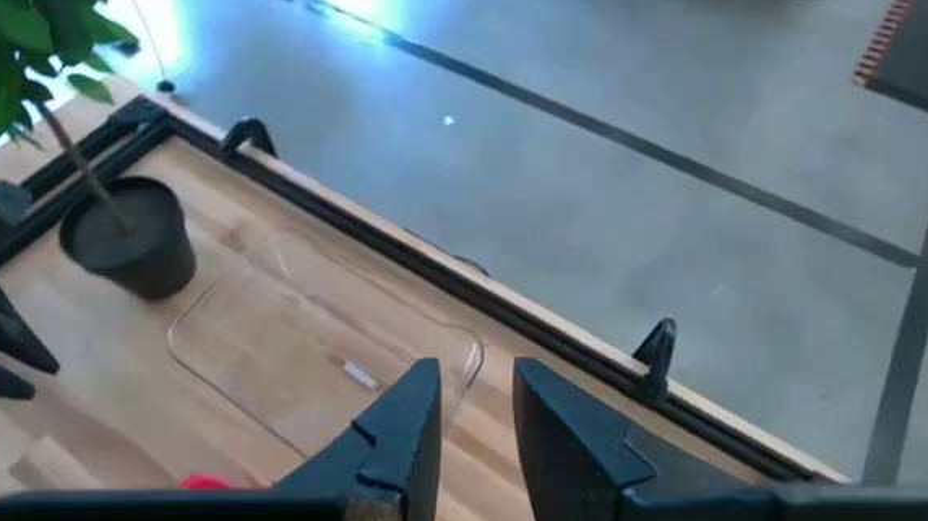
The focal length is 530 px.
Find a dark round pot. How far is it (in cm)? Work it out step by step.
Location: (132, 239)
Edges: (112, 279), (161, 182)
Size in pixels = sqrt((161 - 112)^2 + (279 - 182)^2) = 109 px
Actual size: about 12.0 cm
Distance = focal length * actual size / size in pixels = 530 * 12.0 / 109 = 58.3 cm
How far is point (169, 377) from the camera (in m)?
0.558
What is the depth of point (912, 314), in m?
1.561
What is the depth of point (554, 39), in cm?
226.6
